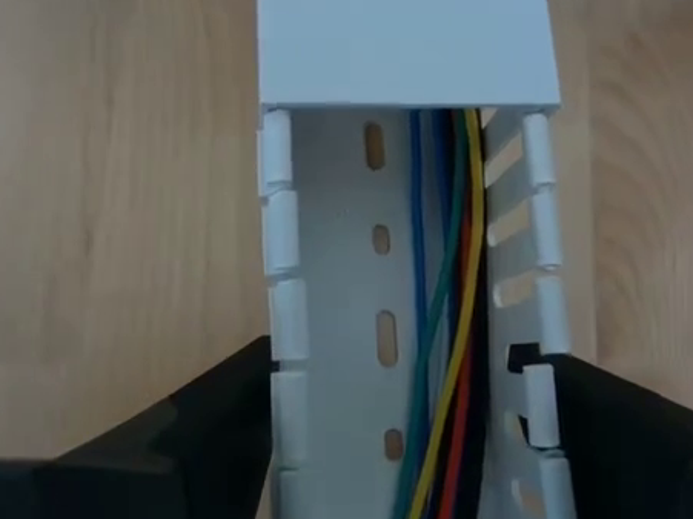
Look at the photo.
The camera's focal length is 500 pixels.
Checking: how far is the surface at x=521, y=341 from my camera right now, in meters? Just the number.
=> 0.094
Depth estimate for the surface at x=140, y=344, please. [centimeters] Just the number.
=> 12.5
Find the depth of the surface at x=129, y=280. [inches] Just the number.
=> 5.0
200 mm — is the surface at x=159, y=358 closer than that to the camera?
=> yes
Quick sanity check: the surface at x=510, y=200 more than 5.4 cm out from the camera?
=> yes
